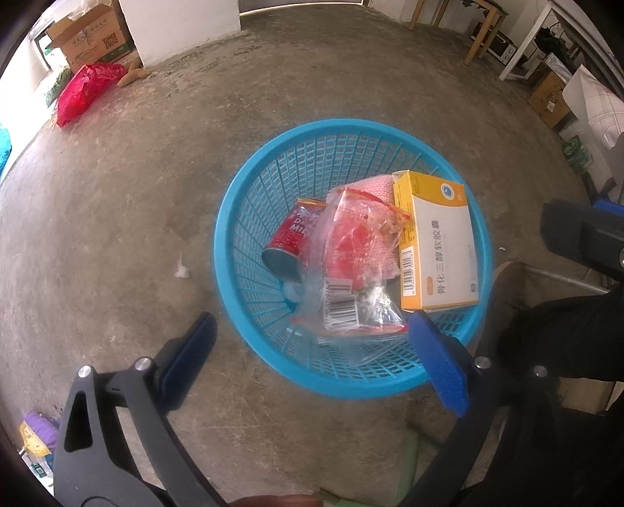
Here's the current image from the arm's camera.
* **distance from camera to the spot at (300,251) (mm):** 241
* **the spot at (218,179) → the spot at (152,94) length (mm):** 468
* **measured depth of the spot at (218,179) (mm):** 435
